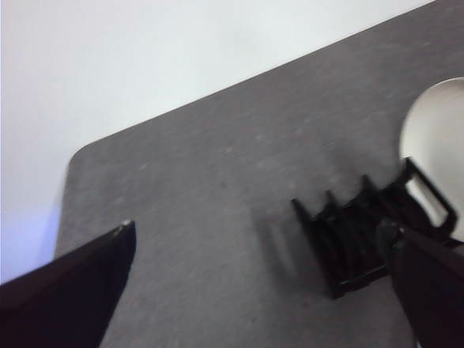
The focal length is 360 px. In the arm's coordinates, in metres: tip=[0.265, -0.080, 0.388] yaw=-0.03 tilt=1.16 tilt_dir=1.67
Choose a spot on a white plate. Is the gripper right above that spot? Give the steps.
White plate: at (454, 130)
Where the gripper would land: below the image
Gap right in the image ~ 0.192 m
Gap up in the image ~ 0.287 m
Image right, in the arm's axes = (cos(yaw), sin(yaw)) = (cos(-0.03), sin(-0.03)) = (1.000, -0.030)
Image up, in the arm's axes = (-sin(yaw), cos(yaw)) = (0.030, 1.000)
Move = gap right * image right + gap up * image up = 0.192 * (1.000, -0.030) + 0.287 * (0.030, 1.000) = (0.201, 0.281) m
Target = tip + move = (0.265, -0.080) + (0.201, 0.281) = (0.466, 0.201) m
Distance to move = sqrt(0.201**2 + 0.281**2) = 0.345 m
Lined up (within 0.02 m)? 0.345 >= 0.02, so no
